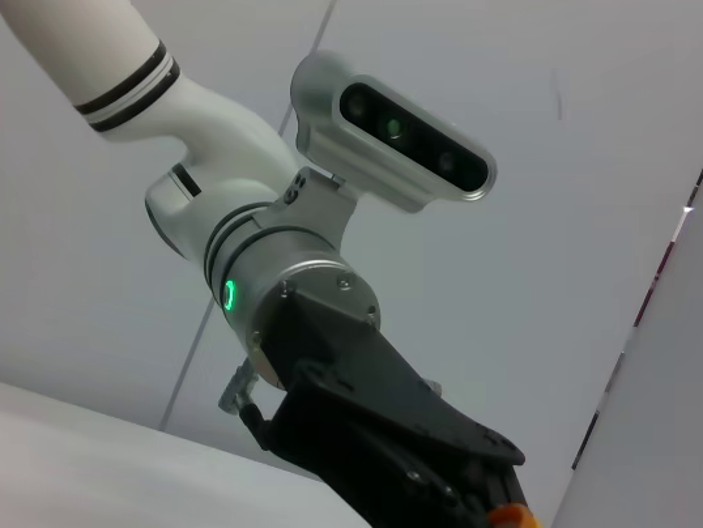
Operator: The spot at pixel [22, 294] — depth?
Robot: It's 70.1 centimeters away.
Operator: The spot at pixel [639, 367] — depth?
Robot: It's 81.0 centimeters away.
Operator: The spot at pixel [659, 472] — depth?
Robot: It's 73.6 centimeters away.
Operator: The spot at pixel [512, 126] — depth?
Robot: It's 75.9 centimeters away.
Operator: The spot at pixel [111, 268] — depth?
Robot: It's 71.1 centimeters away.
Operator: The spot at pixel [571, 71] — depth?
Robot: It's 76.1 centimeters away.
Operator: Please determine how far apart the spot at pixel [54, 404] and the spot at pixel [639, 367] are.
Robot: approx 56.6 centimeters
